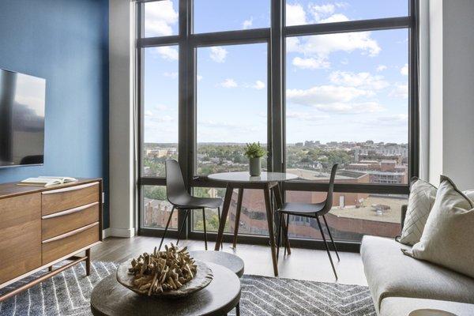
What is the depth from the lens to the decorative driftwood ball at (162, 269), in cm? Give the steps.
Opposite edges: (130, 280), (195, 261)
Real size across the line of sight ≈ 27.4 cm
Apparent size = √((195 − 130)² + (280 − 261)²) = 68 px
Focal length ≈ 320 px
Depth = focal length × real size ÷ apparent size = 320 × 27.4 ÷ 68 = 128.9 cm
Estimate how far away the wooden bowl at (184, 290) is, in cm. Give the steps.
Opposite edges: (115, 276), (212, 280)
Real size across the line of sight ≈ 39.1 cm
Apparent size = √((212 − 115)² + (280 − 276)²) = 97 px
Depth = focal length × real size ÷ apparent size = 320 × 39.1 ÷ 97 = 129.0 cm
